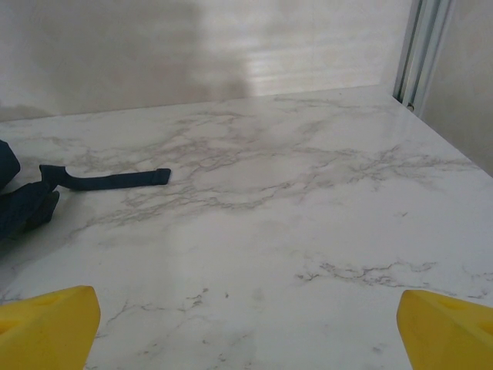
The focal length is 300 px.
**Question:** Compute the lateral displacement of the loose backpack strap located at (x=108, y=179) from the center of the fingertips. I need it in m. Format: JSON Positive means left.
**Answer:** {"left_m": 0.148}

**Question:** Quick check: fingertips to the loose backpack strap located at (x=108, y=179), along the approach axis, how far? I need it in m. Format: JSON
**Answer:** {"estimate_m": 0.222}

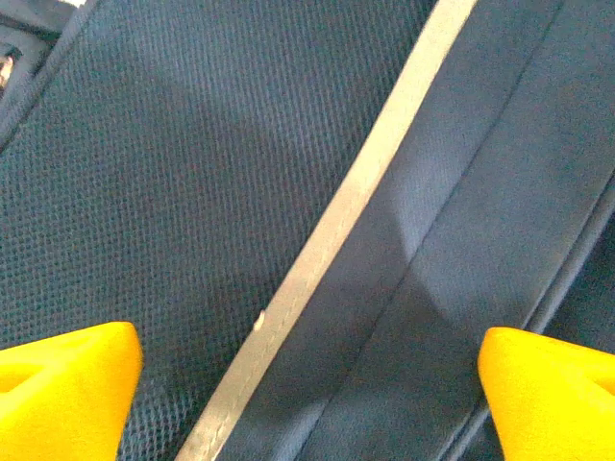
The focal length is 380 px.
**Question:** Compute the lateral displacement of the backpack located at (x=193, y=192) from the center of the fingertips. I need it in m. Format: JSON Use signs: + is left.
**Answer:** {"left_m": 0.040}

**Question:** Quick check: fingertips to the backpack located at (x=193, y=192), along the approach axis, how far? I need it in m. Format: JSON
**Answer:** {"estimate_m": 0.049}

